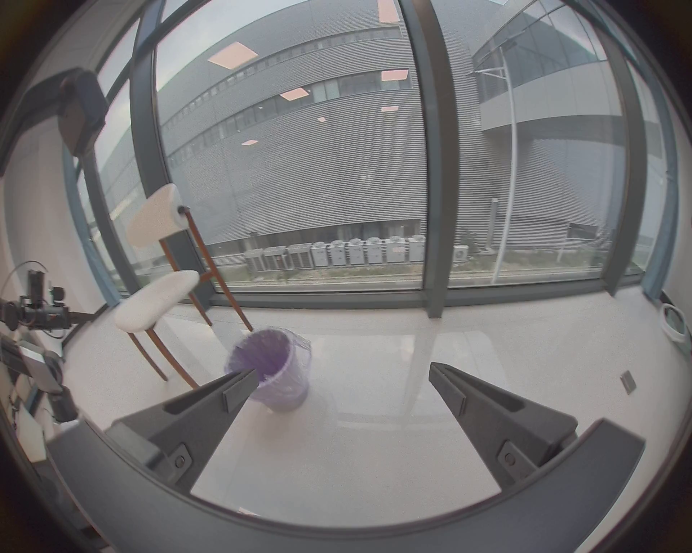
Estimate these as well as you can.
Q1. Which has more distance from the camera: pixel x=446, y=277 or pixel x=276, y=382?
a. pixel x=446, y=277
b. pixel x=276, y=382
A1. a. pixel x=446, y=277

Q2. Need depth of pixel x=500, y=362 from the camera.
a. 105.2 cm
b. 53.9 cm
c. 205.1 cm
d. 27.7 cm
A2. b. 53.9 cm

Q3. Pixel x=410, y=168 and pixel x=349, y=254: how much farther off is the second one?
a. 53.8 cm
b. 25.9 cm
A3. b. 25.9 cm

